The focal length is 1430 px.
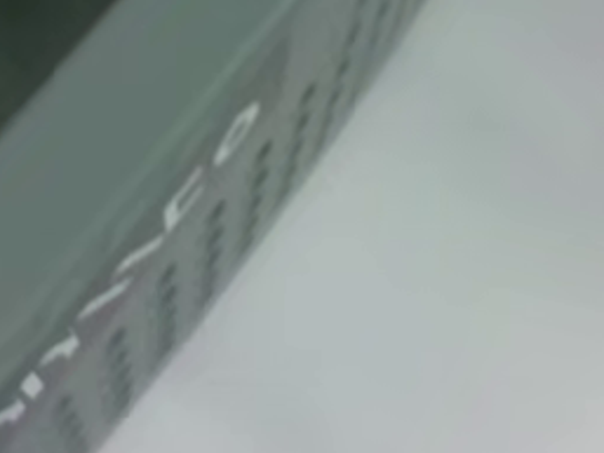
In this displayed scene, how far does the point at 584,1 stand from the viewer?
0.912ft

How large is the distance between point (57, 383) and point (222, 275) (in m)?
0.067

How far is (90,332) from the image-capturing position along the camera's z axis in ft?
0.513

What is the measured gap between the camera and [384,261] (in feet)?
0.854

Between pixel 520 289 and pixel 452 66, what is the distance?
0.145 ft

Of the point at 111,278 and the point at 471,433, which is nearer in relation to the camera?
the point at 111,278

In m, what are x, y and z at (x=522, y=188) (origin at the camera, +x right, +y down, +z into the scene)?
(0.040, -0.007, 0.267)

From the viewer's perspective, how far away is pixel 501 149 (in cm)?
26.8

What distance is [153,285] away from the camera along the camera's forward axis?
0.173m

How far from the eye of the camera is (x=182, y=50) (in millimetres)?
101

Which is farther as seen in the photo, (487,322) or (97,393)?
(487,322)

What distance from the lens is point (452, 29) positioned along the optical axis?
0.898ft

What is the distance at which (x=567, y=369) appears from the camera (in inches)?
10.18

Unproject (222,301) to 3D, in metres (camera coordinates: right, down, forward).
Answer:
(-0.014, 0.013, 0.255)

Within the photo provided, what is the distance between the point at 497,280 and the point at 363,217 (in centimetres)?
2.6

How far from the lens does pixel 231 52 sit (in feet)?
0.334

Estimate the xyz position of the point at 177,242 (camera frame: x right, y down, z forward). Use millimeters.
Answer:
(-15, 2, 168)

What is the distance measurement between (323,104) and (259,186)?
0.015 metres

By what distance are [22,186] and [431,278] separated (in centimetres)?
16.9

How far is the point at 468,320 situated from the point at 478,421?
0.058 ft

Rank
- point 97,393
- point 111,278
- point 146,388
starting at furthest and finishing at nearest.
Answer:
point 146,388 > point 97,393 > point 111,278

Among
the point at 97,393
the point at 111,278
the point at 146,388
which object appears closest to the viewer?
the point at 111,278

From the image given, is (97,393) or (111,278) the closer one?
(111,278)
